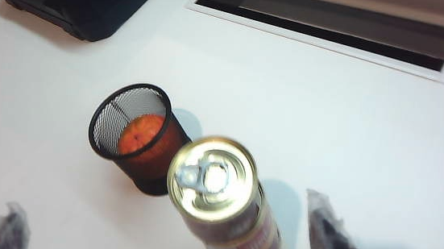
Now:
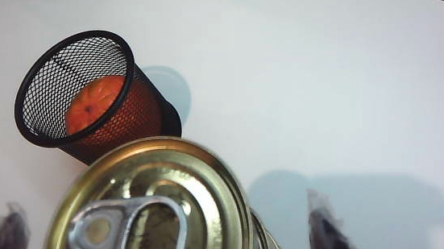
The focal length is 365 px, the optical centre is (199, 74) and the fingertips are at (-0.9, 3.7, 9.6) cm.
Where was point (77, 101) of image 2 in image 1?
[127, 131]
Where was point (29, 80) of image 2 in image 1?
[96, 116]
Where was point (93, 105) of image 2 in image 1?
[140, 135]
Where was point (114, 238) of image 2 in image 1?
[198, 177]
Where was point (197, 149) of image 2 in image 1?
[231, 141]
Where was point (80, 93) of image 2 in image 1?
[129, 127]
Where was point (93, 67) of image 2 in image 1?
[136, 109]
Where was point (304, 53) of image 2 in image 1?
[284, 100]
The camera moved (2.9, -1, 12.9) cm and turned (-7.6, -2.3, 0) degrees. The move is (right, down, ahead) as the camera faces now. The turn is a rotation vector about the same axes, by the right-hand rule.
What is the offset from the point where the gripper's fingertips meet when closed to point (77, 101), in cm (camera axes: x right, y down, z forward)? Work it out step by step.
Same point in image 1: (127, 131)
Lens distortion: small
Without the rotation = (127, 131) rotated by (7.6, 2.3, 0) degrees = (143, 82)
Shift in x = 143 − 77 = 66 px
Pixels from centre = 143 − 199 = -56 px
Depth = (focal length × move right − pixels from centre × move ahead) / shift = (365 × 2.9 − (-56) × 12.9) / 66 = (1058.5 − (-722.4)) / 66 = 1780.9 / 66 = 27.0 cm
Right of the camera = (x − centre x) × depth / focal length = (77 − 199) × 27.0 / 365 = -9.0 cm
Down from the camera = (y − centre y) × depth / focal length = (101 − 74) × 27.0 / 365 = 2.0 cm
From the fingertips = (right, down, depth) − fingertips = (-9.0, 2.0, 27.0) − (-0.9, 3.7, 9.6) = (-8.1, -1.7, 17.4) cm
Between the fingers? no
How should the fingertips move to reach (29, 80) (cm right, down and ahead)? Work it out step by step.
Same point in image 1: (96, 116)
Lens distortion: small
Without the rotation = (96, 116) rotated by (7.6, 2.3, 0) degrees = (112, 67)
Shift in x = 112 − 29 = 83 px
Pixels from centre = 112 − 199 = -87 px
Depth = (focal length × move right − pixels from centre × move ahead) / shift = (365 × 2.9 − (-87) × 12.9) / 83 = (1058.5 − (-1122.3)) / 83 = 2180.8 / 83 = 26.3 cm
Right of the camera = (x − centre x) × depth / focal length = (29 − 199) × 26.3 / 365 = -12.2 cm
Down from the camera = (y − centre y) × depth / focal length = (80 − 74) × 26.3 / 365 = 0.4 cm
From the fingertips = (right, down, depth) − fingertips = (-12.2, 0.4, 26.3) − (-0.9, 3.7, 9.6) = (-11.3, -3.3, 16.7) cm
Between the fingers? no
